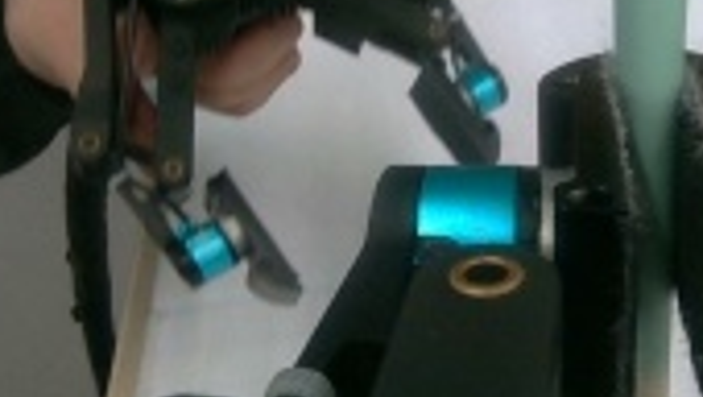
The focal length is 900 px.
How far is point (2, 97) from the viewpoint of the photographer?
1.144 feet

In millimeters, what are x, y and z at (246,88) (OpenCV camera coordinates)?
(-36, -39, 333)

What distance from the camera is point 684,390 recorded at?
33.6cm

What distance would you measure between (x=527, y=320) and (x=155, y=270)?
376mm

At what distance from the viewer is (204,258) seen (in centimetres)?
25.9

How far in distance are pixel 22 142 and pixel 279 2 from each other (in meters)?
0.130

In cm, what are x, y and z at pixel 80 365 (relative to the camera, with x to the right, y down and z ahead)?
(-31.4, 19.8, 121.3)

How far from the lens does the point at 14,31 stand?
33.6cm

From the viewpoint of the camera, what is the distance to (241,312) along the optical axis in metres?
0.402

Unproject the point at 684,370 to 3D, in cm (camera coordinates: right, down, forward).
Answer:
(12.9, 6.8, 34.0)

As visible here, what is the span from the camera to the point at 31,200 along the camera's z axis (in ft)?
4.681

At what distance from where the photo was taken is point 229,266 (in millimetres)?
261

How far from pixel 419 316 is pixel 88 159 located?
209mm

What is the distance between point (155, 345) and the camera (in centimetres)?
40.0

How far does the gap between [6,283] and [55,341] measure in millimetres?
134

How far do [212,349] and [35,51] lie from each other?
136 mm

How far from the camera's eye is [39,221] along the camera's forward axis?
4.569 feet

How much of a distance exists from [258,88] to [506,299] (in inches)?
11.01

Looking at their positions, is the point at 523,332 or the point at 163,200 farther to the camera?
the point at 163,200
